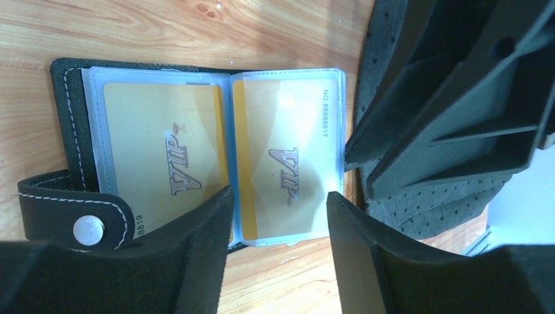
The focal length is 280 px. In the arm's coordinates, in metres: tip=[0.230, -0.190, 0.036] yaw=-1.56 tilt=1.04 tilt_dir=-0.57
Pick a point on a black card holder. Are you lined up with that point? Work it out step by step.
Black card holder: at (60, 196)
Going straight down, the gripper lands at: (279, 194)
Error right in the image ≈ -0.092 m
Error up in the image ≈ 0.010 m
Image right, in the arm's axes = (cos(yaw), sin(yaw)) = (cos(-1.56), sin(-1.56)) = (0.011, -1.000)
Image up, in the arm's axes = (-sin(yaw), cos(yaw)) = (1.000, 0.011)
Move = error right × image right + error up × image up = -0.092 × (0.011, -1.000) + 0.010 × (1.000, 0.011) = (0.009, 0.092) m
Goal = tip + move = (0.230, -0.190) + (0.009, 0.092) = (0.239, -0.098) m
Length of the move = √(0.009² + 0.092²) = 0.092 m
Lined up (within 0.02 m)? 0.092 ≥ 0.02, so no
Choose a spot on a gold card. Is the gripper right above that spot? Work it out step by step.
Gold card: at (164, 116)
Going straight down, the gripper lands at: (279, 194)
Error right in the image ≈ -0.054 m
Error up in the image ≈ 0.039 m
Image right, in the arm's axes = (cos(yaw), sin(yaw)) = (cos(-1.56), sin(-1.56)) = (0.011, -1.000)
Image up, in the arm's axes = (-sin(yaw), cos(yaw)) = (1.000, 0.011)
Move = error right × image right + error up × image up = -0.054 × (0.011, -1.000) + 0.039 × (1.000, 0.011) = (0.038, 0.054) m
Goal = tip + move = (0.230, -0.190) + (0.038, 0.054) = (0.268, -0.136) m
Length of the move = √(0.038² + 0.054²) = 0.066 m
Lined up (within 0.02 m)? 0.066 ≥ 0.02, so no
